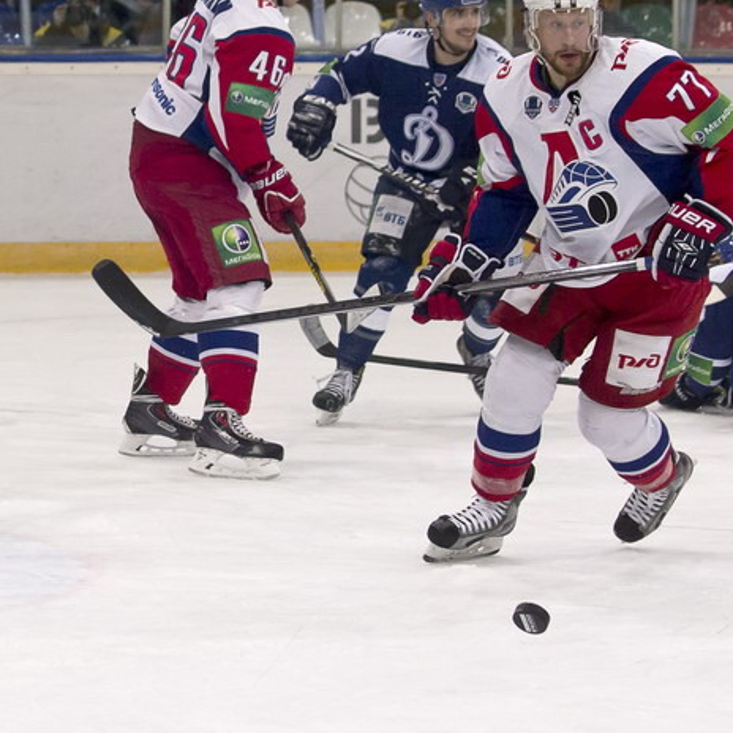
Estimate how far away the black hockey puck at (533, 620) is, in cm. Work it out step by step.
Edges: (511, 618), (550, 618)
True size ≈ 5.4 cm
Apparent size = 550 − 511 = 39 px
Focal length ≈ 3720 px
Depth = focal length × true size ÷ apparent size = 3720 × 5.4 ÷ 39 = 515.1 cm
